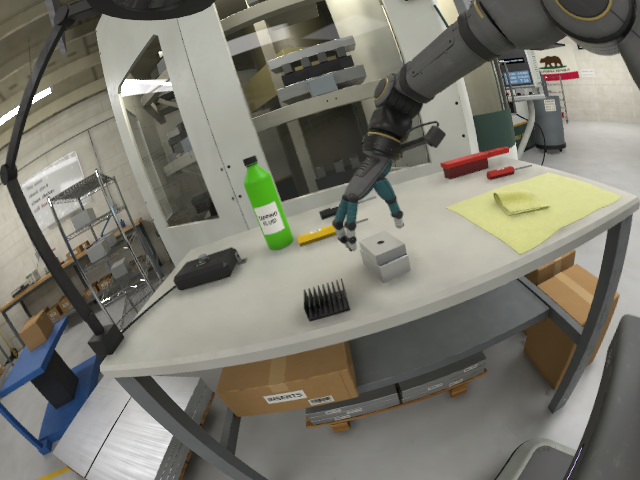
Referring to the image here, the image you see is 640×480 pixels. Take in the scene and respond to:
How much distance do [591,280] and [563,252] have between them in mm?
762

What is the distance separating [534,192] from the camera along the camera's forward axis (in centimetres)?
49.8

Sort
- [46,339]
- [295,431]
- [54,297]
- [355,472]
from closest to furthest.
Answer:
1. [355,472]
2. [295,431]
3. [46,339]
4. [54,297]

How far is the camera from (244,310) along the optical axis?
1.480 feet

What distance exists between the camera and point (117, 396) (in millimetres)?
1087

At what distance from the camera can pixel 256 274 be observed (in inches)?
22.45

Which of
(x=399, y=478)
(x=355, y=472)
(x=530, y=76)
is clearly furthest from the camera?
(x=530, y=76)

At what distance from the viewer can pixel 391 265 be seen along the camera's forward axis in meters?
0.396

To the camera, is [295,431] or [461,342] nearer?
[461,342]

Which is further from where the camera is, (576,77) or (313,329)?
(576,77)

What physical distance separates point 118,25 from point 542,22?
1928 millimetres

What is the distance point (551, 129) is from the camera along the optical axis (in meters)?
3.112

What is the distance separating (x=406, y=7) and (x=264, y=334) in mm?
1132

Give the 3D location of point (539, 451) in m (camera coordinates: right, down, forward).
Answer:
(0.607, 0.585, 0.419)

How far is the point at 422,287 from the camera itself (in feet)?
1.191

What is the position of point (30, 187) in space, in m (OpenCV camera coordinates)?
(-4.601, -0.834, 2.553)

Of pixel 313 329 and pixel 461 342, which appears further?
pixel 461 342

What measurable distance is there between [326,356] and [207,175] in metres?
0.885

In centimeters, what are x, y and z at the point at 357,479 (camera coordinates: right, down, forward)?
(13.9, 88.7, 73.8)

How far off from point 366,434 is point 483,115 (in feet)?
5.139

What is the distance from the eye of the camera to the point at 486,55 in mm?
206

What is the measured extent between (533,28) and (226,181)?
1.092m

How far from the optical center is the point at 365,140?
37.8 cm
